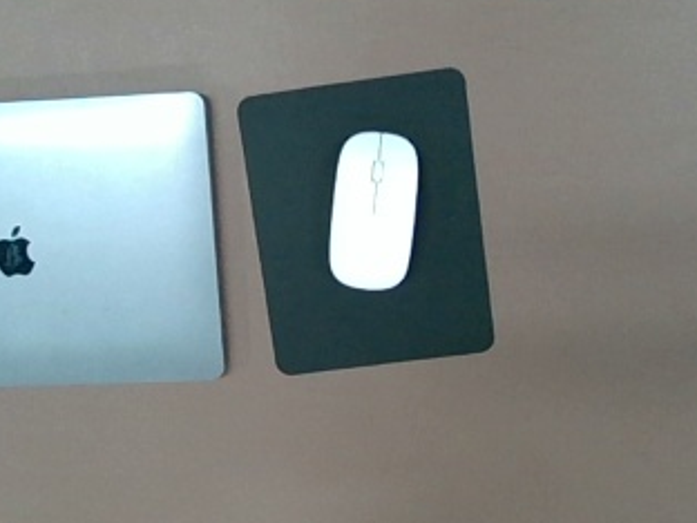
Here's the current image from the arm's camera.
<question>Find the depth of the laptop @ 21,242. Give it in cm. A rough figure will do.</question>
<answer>64 centimetres</answer>
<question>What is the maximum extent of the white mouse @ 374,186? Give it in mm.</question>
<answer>113 millimetres</answer>
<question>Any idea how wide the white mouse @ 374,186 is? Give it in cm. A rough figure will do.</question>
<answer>6 centimetres</answer>
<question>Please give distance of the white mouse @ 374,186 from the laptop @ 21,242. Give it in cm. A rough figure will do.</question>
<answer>26 centimetres</answer>
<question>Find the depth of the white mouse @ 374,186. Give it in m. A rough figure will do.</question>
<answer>0.61 metres</answer>
